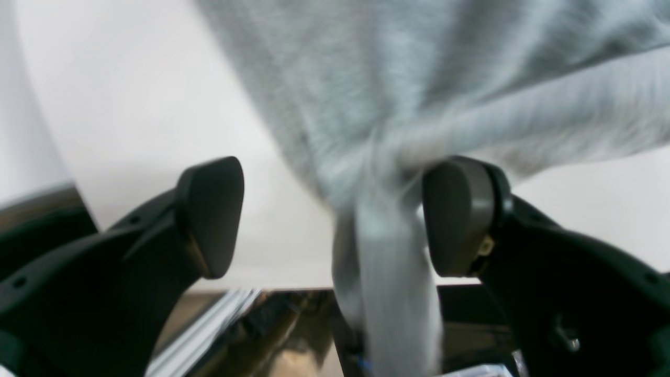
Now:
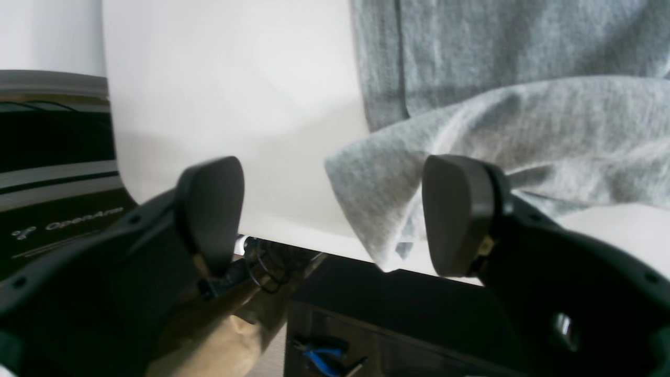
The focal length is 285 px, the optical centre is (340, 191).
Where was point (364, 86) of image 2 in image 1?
[271, 139]
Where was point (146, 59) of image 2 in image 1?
[100, 174]
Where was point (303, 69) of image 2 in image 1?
[219, 140]
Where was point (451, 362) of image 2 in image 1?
[500, 336]
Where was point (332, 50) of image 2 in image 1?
[234, 117]
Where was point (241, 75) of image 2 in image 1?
[175, 162]
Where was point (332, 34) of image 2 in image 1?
[228, 103]
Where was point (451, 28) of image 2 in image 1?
[318, 64]
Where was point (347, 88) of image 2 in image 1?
[260, 145]
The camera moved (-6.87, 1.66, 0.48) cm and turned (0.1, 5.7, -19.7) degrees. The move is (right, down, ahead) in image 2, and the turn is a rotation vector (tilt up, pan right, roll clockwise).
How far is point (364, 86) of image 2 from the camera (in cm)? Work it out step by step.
In image 1: (271, 139)
Lens distortion: small
Without the rotation = (271, 139) rotated by (-0.1, -5.7, 19.7) degrees = (263, 113)
Shift in x = 263 - 364 = -101 px
Pixels from centre = 263 - 340 = -77 px
Depth = (focal length · move right - pixels from centre · move ahead) / shift = (285 · (-6.87) - (-77) · 0.48) / (-101) = (-1957.95 - (-36.96)) / (-101) = -1920.99 / (-101) = 19.0 cm
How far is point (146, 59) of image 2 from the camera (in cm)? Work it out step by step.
In image 1: (100, 174)
Lens distortion: small
Without the rotation = (100, 174) rotated by (-0.1, -5.7, 19.7) degrees = (70, 80)
Shift in x = 70 - 146 = -76 px
Pixels from centre = 70 - 340 = -270 px
Depth = (focal length · move right - pixels from centre · move ahead) / shift = (285 · (-6.87) - (-270) · 0.48) / (-76) = (-1957.95 - (-129.6)) / (-76) = -1828.35 / (-76) = 24.1 cm
